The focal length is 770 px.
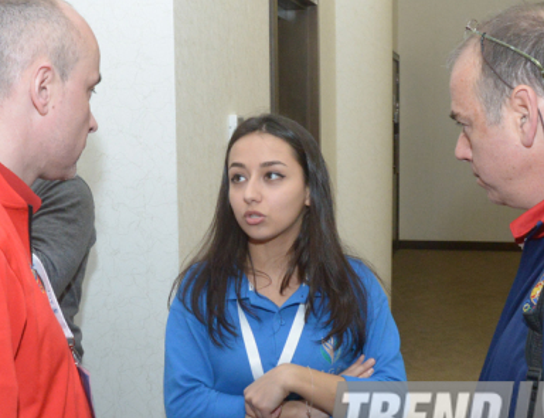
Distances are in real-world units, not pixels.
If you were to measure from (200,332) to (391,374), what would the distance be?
0.45m

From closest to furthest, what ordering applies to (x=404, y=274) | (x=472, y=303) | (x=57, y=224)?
(x=57, y=224) → (x=472, y=303) → (x=404, y=274)

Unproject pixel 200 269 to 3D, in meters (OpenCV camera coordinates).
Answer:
(-0.17, 0.15, 1.85)

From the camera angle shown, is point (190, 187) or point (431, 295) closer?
point (190, 187)

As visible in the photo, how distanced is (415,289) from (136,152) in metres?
5.95

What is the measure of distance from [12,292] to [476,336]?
218 inches

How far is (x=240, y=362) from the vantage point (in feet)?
5.62

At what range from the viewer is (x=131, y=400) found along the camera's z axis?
2470 mm

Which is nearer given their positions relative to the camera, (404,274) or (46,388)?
(46,388)

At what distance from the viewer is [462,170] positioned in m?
10.1

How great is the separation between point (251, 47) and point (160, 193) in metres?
1.05

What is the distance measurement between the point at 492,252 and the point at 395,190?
4.93ft

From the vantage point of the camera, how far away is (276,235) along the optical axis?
1855 mm

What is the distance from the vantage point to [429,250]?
410 inches

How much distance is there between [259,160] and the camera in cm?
184

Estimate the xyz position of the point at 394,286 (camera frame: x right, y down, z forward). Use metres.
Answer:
(1.30, 0.83, 8.18)

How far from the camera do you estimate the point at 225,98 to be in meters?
2.87

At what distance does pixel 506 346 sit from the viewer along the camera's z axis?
3.94 feet

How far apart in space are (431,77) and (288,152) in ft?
27.8

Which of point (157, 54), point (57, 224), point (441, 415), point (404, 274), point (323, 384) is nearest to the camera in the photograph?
point (323, 384)

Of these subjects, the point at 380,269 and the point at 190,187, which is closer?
the point at 190,187

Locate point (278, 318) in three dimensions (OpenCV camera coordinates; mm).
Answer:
(15, 250, 1760)

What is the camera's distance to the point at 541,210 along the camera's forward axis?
1123 millimetres
